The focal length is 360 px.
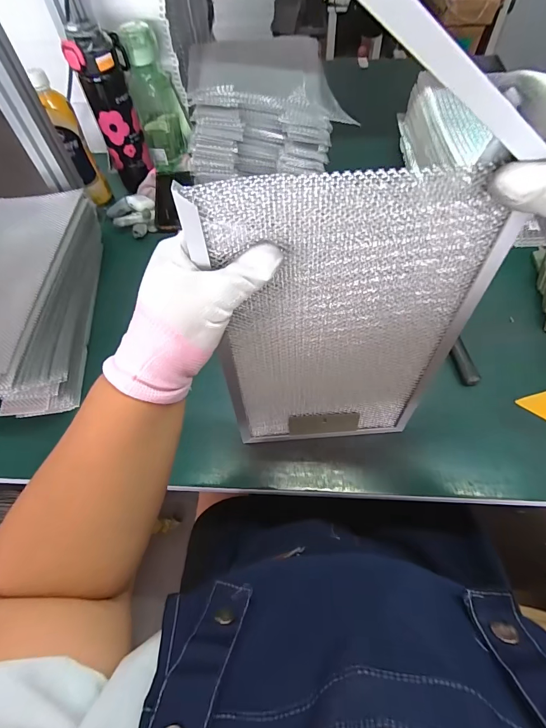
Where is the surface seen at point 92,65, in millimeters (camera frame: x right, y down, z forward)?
(-284, -469, 559)

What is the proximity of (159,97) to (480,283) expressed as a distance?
0.759 meters

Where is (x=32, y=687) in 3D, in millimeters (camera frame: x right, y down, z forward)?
(-120, 161, 177)

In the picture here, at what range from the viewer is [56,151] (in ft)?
1.840

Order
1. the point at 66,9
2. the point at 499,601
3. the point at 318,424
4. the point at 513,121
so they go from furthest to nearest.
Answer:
the point at 66,9
the point at 318,424
the point at 499,601
the point at 513,121

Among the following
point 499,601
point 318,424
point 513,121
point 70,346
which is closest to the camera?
point 513,121

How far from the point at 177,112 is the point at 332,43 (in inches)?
75.24

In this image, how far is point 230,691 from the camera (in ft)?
0.592

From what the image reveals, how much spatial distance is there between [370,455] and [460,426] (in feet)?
0.458

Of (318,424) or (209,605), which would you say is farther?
(318,424)

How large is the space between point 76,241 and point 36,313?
5.49 inches

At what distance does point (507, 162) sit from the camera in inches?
7.32

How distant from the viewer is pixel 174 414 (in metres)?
0.267

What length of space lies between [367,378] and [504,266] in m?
0.279

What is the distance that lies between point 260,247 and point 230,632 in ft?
0.783

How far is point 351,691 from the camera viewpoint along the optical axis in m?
0.165

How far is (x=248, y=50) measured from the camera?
25.87 inches

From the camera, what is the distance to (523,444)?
18.07 inches

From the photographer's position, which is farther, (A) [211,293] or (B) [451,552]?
(B) [451,552]

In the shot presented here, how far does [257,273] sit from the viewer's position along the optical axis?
222mm

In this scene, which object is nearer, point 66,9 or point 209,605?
point 209,605

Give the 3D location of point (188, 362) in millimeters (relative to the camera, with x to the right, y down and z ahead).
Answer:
(-56, -1, 237)

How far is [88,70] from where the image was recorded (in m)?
0.561
